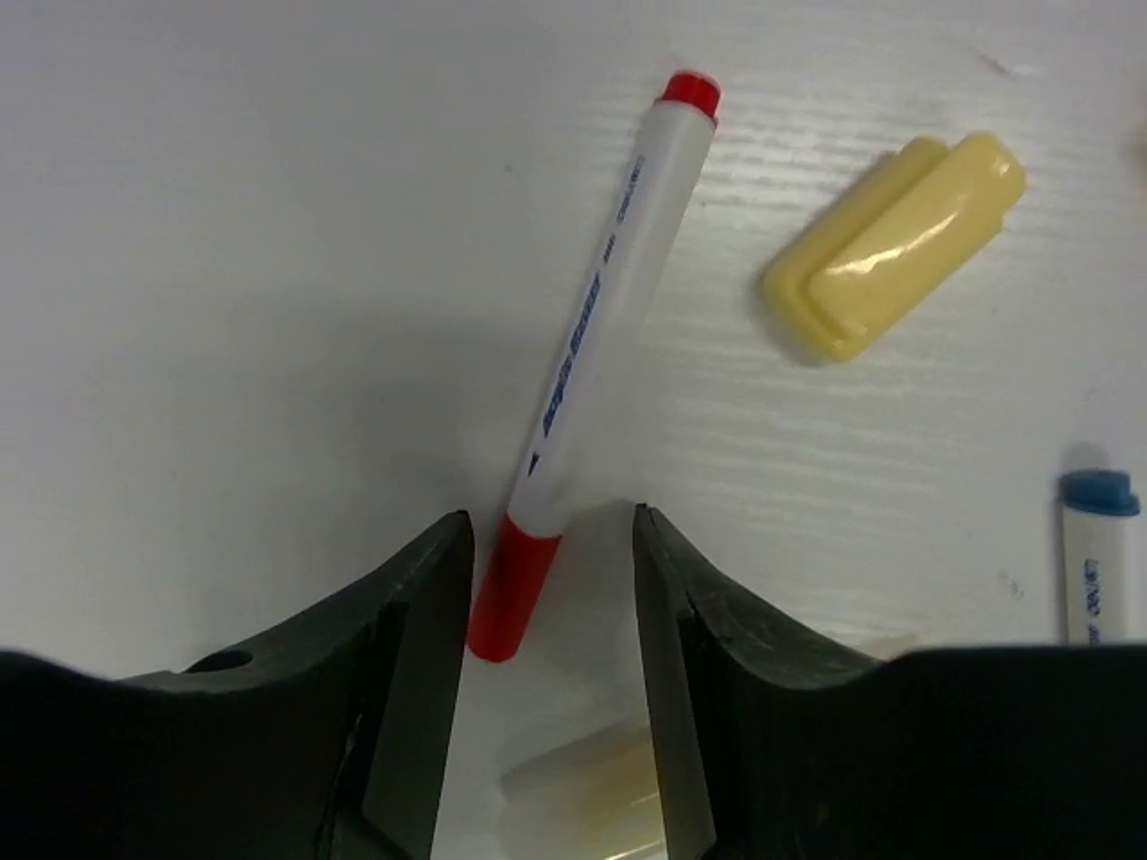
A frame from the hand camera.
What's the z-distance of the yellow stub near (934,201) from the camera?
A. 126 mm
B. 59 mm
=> A
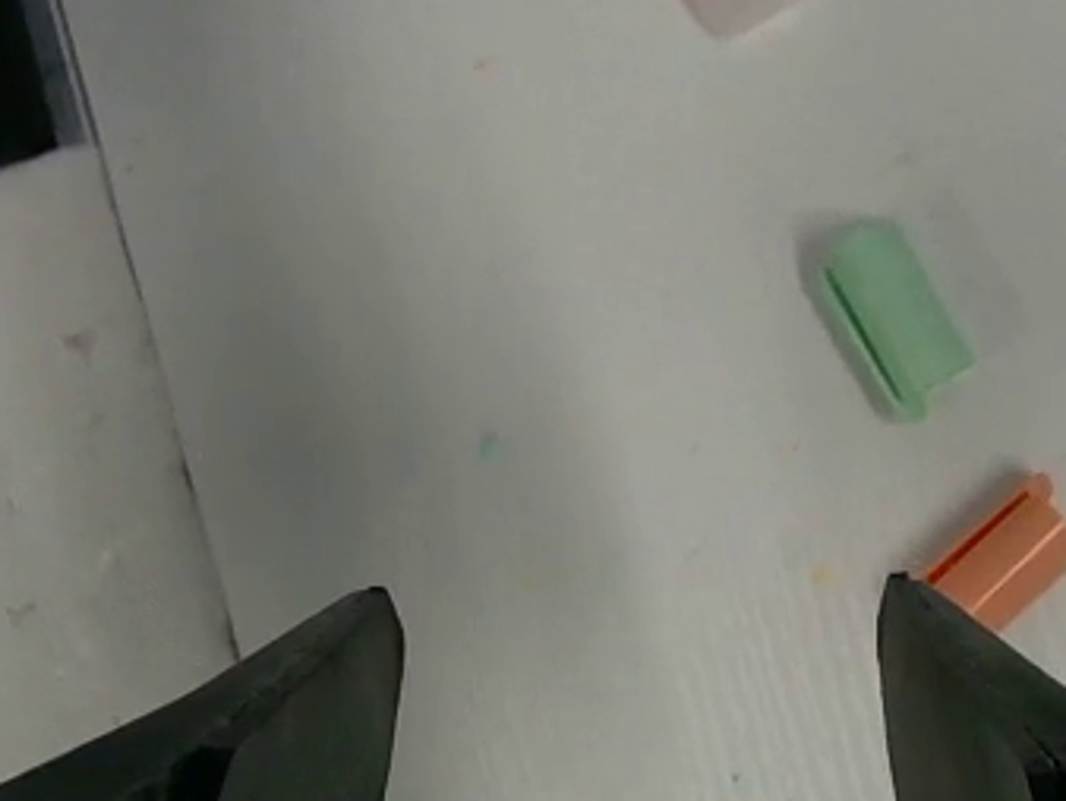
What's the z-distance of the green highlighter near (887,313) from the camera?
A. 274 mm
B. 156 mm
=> A
